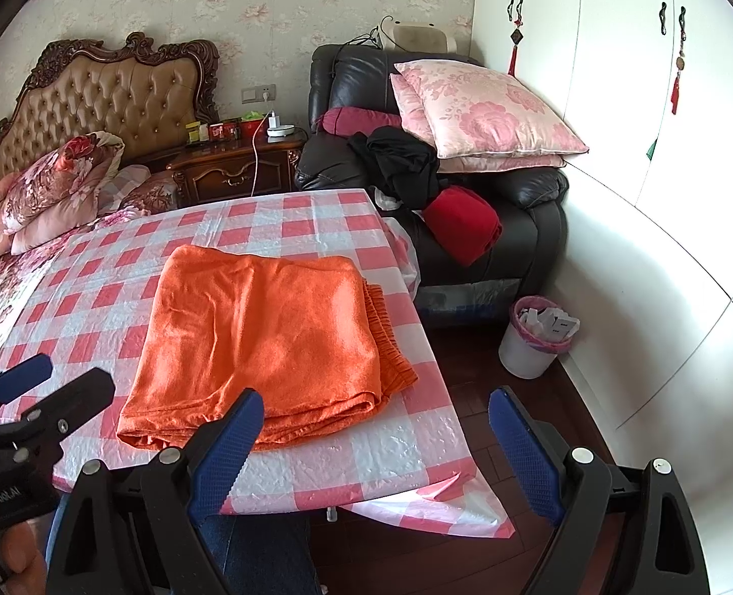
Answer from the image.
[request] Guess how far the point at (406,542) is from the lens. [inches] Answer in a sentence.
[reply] The point at (406,542) lies at roughly 24.5 inches from the camera.
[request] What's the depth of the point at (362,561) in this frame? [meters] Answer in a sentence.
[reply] From the viewpoint of this photo, the point at (362,561) is 0.582 meters away.
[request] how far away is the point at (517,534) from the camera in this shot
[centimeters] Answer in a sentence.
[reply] The point at (517,534) sits 61.5 centimeters from the camera.
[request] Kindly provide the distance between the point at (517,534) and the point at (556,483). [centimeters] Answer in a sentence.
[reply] The actual distance between the point at (517,534) and the point at (556,483) is close to 91.8 centimeters.
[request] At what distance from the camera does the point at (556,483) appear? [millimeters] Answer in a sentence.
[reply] The point at (556,483) lies at roughly 57 millimeters from the camera.
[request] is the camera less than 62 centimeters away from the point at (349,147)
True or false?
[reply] False.
